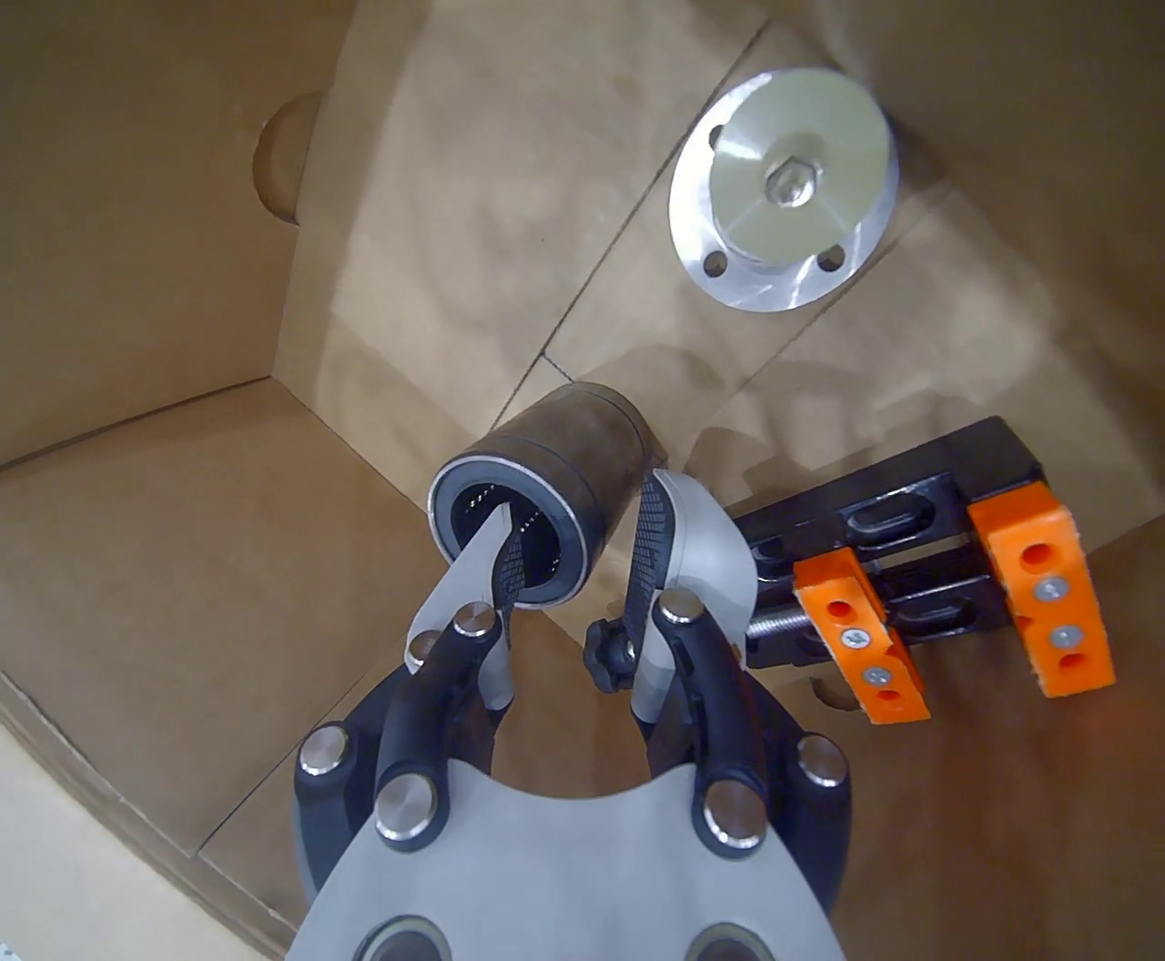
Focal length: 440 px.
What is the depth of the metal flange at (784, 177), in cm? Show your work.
Physical span ≈ 5.8 cm
Edge pixels: (784, 70), (784, 309)
Span in the image = 309 - 70 = 239 px
Distance from the camera = focal length * physical span / span in the image = 440 * 5.8 / 239 = 10.7 cm
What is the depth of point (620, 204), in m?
0.133
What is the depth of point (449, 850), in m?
0.055
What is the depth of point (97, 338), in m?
0.137
